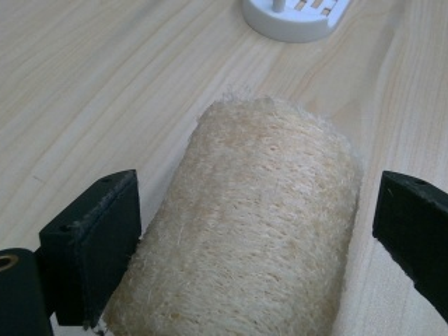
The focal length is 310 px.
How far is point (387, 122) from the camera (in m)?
0.17
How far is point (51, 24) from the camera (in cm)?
20.1
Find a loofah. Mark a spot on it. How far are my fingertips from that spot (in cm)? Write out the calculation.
Where the fingertips would meet: at (257, 188), depth ≈ 11.4 cm
Loofah: at (235, 273), depth ≈ 7.1 cm
Forward = object depth - fingertip depth = 7.1 - 11.4 = -4.3 cm
Right of the fingertips ≈ -0.8 cm
Down from the fingertips ≈ 1.7 cm
Distance = sqrt(forward^2 + right^2 + down^2) = sqrt((-4.3)^2 + (-0.8)^2 + 1.7^2) = 4.7 cm
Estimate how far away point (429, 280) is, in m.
0.07
